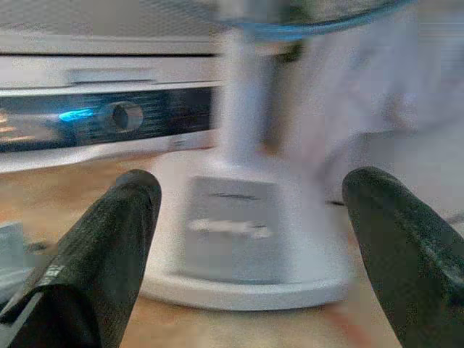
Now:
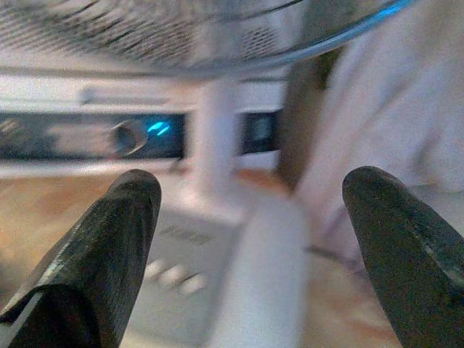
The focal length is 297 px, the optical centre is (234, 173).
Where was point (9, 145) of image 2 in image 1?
out of view
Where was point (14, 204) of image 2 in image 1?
[23, 197]
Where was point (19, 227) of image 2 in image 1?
[42, 216]
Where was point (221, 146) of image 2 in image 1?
[241, 113]
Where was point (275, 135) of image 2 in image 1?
hidden
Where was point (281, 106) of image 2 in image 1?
hidden
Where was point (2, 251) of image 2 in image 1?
[39, 239]
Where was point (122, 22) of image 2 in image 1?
out of view
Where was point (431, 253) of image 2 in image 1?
on the gripper
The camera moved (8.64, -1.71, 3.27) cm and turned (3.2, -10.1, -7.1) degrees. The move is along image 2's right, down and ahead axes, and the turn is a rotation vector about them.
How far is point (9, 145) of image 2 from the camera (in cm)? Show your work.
Match in image 1: out of view, so can't triangulate
Depth by eye ≈ 45.9 cm
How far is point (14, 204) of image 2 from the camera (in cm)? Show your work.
Match in image 1: (23, 197)
Lens distortion: small
With the camera's turn undone = (23, 197) rotated by (-3.2, 10.1, 7.1) degrees = (91, 190)
Disparity in x = 91 − 14 = 77 px
Pixels from centre = 91 − 234 = -143 px
Depth = (focal length × move right − pixels from centre × move ahead) / disparity = (297 × 8.64 − (-143) × 3.27) / 77 = (2566.08 − (-467.61)) / 77 = 3033.69 / 77 = 39.4 cm
